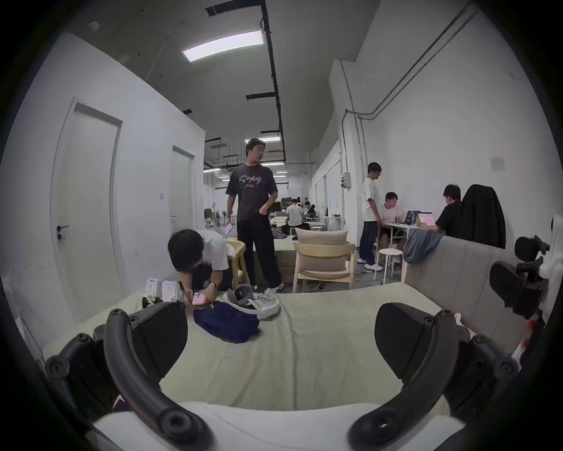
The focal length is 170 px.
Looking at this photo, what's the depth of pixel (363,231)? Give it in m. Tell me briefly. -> The depth is 2.71 metres.
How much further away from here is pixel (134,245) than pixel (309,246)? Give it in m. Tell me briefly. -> It's 0.31 metres deeper.
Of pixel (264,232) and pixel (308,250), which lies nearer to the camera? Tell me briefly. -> Going with pixel (308,250).
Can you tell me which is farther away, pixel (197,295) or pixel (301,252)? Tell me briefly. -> I think pixel (301,252).
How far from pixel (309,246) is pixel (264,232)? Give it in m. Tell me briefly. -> Estimated: 0.59 metres.
